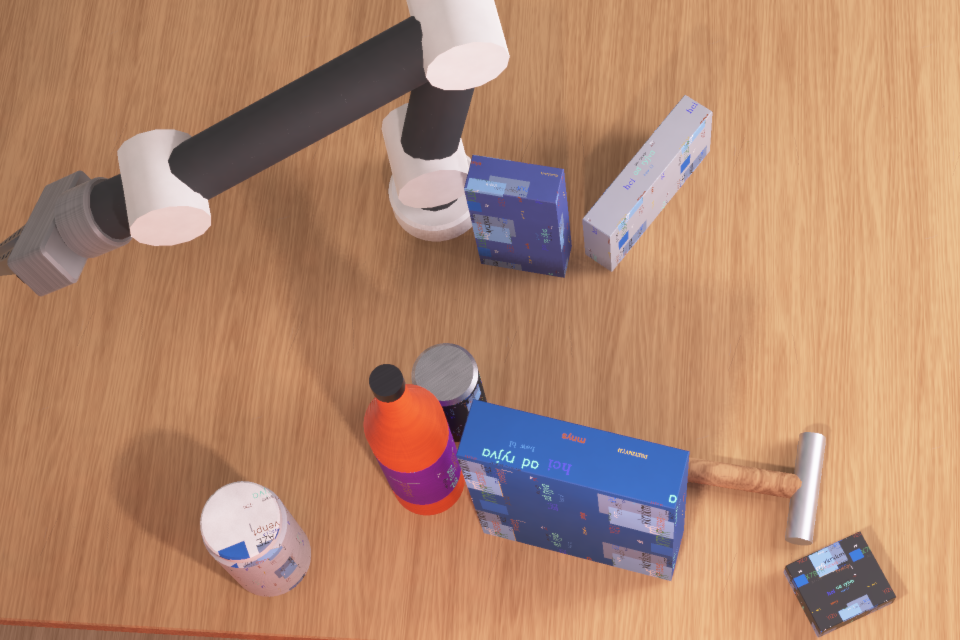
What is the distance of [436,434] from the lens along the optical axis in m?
1.540

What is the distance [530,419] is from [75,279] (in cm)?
49.7

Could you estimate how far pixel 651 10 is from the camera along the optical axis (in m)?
1.912

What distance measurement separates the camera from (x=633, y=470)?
1.435 m

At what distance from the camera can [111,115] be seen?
192.7cm

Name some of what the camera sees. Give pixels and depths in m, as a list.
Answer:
- bottle (412,443): 1.526 m
- can (450,382): 1.634 m

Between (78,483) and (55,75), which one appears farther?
(55,75)

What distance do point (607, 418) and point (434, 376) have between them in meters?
0.206

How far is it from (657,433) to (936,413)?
0.283 metres

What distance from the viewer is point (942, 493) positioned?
5.482ft

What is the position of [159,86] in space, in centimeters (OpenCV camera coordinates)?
(-37.1, -27.0, 193.6)

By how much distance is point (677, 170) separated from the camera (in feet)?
5.825

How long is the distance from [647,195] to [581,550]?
1.228 feet

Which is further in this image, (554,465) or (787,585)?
(787,585)

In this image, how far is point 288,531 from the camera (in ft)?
5.236

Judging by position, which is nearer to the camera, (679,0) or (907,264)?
(907,264)

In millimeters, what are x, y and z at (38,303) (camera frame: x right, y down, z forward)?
(-487, -18, 1845)

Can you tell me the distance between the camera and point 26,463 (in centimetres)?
177.5
